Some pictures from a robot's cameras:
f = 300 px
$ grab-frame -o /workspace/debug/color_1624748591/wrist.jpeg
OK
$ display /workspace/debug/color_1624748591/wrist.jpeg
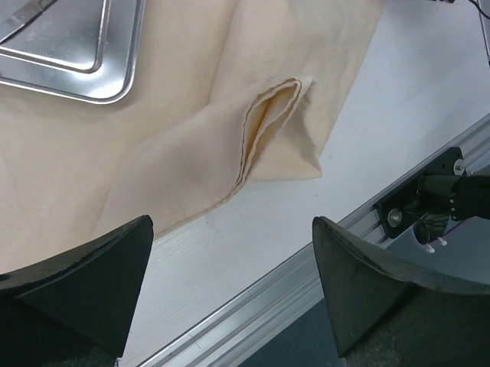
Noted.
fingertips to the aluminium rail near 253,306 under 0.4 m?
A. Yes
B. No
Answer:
A
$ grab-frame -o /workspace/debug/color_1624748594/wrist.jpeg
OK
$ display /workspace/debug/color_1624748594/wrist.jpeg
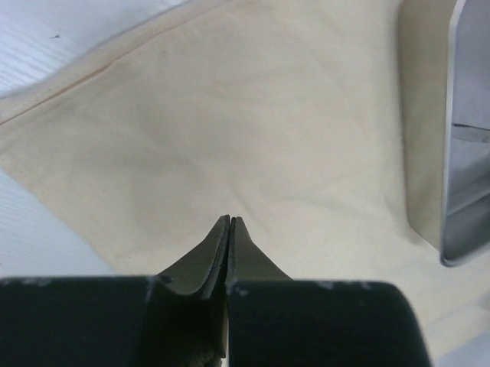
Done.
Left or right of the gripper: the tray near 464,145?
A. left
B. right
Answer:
B
